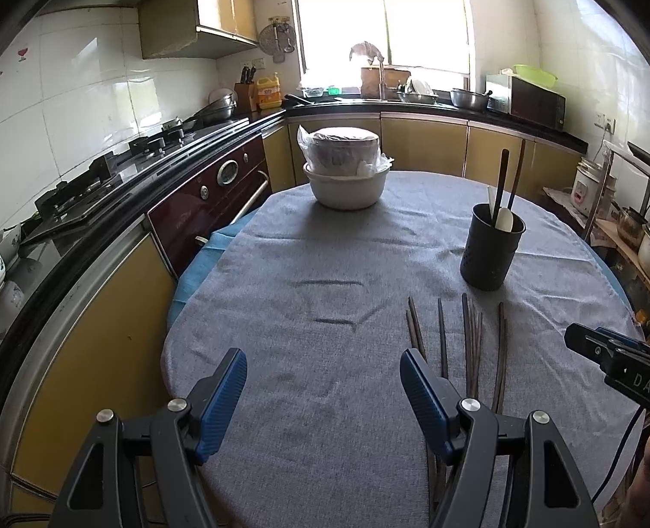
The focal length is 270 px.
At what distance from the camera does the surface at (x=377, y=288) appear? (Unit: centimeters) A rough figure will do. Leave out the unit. 35
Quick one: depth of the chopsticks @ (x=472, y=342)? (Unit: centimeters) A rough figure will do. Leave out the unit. 26
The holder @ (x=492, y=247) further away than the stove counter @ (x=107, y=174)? Nope
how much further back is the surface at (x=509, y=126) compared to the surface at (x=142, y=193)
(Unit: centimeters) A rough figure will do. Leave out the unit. 61
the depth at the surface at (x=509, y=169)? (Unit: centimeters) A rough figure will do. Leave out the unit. 105
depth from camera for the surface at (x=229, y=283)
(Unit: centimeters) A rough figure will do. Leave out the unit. 38
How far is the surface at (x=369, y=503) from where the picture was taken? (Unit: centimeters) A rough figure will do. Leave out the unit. 15
